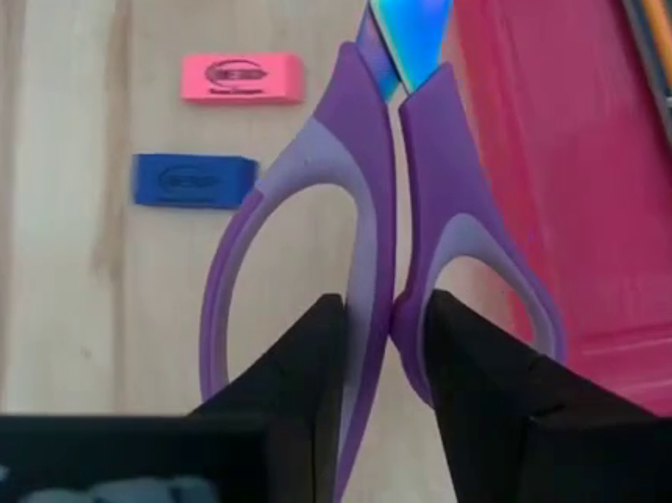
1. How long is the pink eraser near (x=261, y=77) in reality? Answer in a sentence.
A ruler laid along the pink eraser near (x=261, y=77) would read about 5.1 cm.
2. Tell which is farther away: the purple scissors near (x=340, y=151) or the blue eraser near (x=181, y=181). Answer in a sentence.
Comparing the purple scissors near (x=340, y=151) with the blue eraser near (x=181, y=181), the object at greater depth is the blue eraser.
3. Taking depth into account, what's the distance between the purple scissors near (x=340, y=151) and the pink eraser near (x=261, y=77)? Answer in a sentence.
The segment joining the purple scissors near (x=340, y=151) and the pink eraser near (x=261, y=77) has a length of 12.3 cm.
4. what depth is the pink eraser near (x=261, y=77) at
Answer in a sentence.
From the viewpoint of this photo, the pink eraser near (x=261, y=77) is 20.9 cm away.
